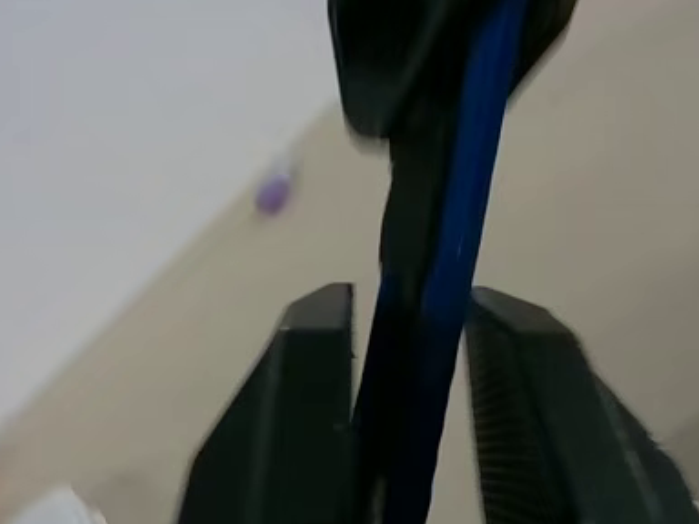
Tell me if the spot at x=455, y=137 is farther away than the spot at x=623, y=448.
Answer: Yes.
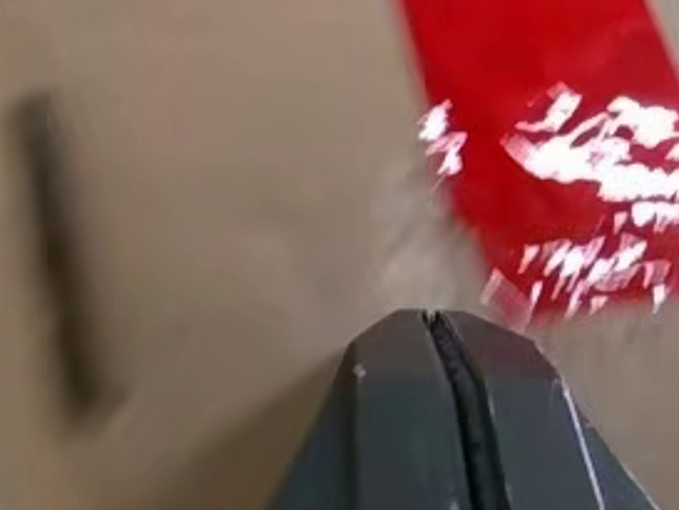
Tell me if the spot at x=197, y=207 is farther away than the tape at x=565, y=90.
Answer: No.
